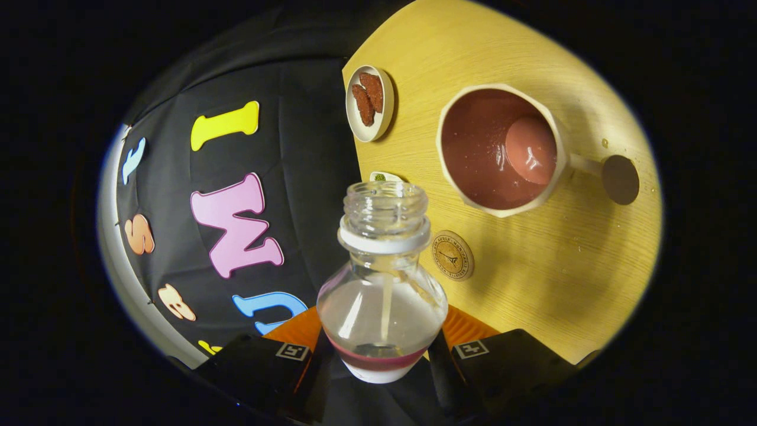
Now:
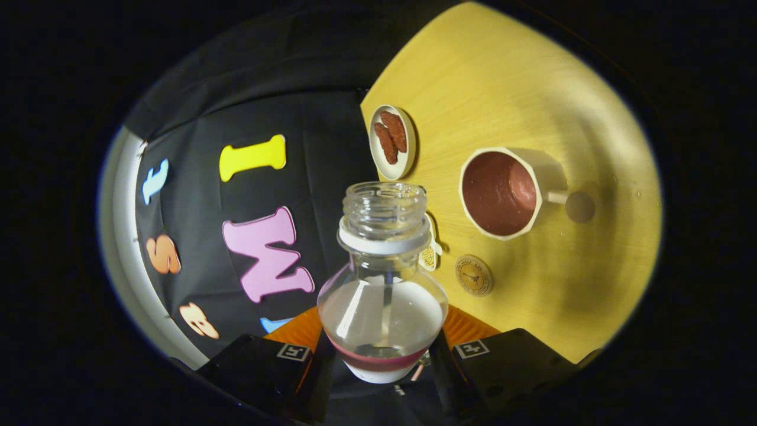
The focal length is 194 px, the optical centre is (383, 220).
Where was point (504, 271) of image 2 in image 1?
[487, 253]
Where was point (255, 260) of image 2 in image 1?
[223, 232]
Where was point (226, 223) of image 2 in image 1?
[194, 194]
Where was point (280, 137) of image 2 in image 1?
[254, 103]
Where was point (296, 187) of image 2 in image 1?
[267, 153]
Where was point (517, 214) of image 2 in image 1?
[512, 185]
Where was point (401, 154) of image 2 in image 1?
[377, 114]
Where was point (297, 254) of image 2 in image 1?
[265, 224]
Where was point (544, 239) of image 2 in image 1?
[540, 220]
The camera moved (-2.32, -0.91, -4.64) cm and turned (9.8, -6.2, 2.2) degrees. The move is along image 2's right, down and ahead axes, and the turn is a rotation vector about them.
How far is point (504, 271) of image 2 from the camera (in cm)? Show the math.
Match in image 1: (487, 253)
Lens distortion: too large to triangulate
Depth ≈ 25.2 cm
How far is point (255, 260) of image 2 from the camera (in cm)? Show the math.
Match in image 1: (223, 232)
Lens distortion: too large to triangulate
Depth ≈ 59.7 cm
